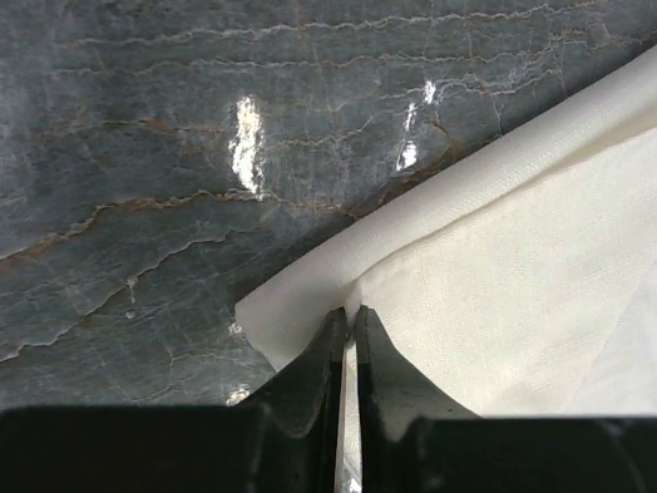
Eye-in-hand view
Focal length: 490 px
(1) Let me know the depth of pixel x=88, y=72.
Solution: 10.6 cm.
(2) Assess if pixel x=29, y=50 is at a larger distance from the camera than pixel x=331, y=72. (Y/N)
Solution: N.
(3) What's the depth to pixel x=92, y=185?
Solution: 11.5 cm.
